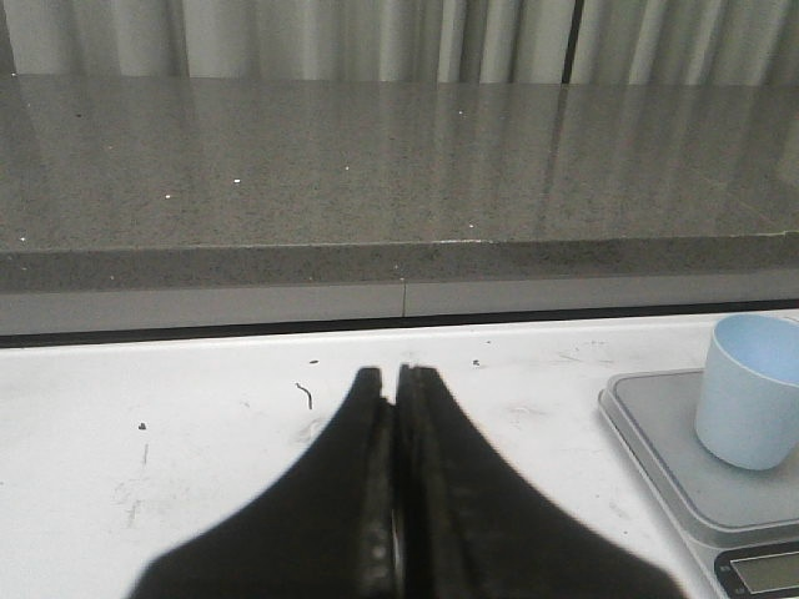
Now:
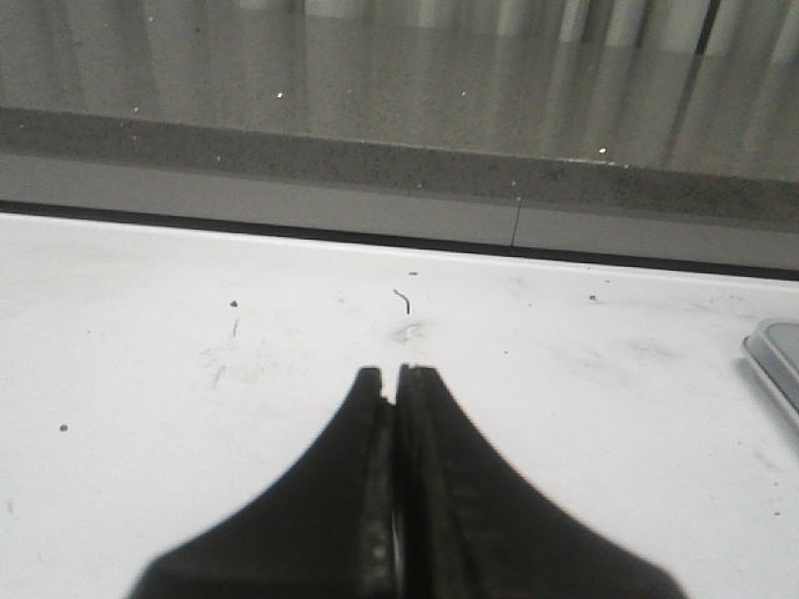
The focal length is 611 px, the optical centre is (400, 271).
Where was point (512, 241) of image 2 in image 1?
[403, 312]
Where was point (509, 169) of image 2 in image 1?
[390, 255]
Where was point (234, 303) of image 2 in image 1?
[142, 426]
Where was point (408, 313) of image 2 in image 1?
[311, 408]
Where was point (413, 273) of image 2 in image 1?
[314, 362]
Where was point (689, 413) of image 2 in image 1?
[557, 473]
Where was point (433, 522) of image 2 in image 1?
on the gripper
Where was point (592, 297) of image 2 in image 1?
[475, 362]
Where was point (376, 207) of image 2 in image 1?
[272, 301]
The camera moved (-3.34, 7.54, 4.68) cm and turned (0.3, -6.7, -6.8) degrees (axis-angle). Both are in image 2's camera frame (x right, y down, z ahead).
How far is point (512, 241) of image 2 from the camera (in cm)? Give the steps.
In image 1: (403, 312)
Lens distortion: small
Without the rotation = (403, 312) rotated by (-0.3, 6.7, 6.8) degrees = (470, 320)
Disparity in y = 320 − 241 = 79 px
Pixels from centre = 320 − 271 = 49 px
Depth = (focal length × move down − pixels from centre × move ahead) ÷ disparity = (611 × 7.54 − 49 × 4.68) ÷ 79 = (4606.94 − 229.32) ÷ 79 = 4377.62 ÷ 79 = 55.4 cm
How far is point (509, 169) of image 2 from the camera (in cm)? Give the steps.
In image 1: (390, 255)
Lens distortion: small
Without the rotation = (390, 255) rotated by (-0.3, 6.7, 6.8) degrees = (463, 261)
Disparity in y = 261 − 169 = 92 px
Pixels from centre = 261 − 271 = -10 px
Depth = (focal length × move down − pixels from centre × move ahead) ÷ disparity = (611 × 7.54 − (-10) × 4.68) ÷ 92 = (4606.94 − (-46.8)) ÷ 92 = 4653.74 ÷ 92 = 50.6 cm
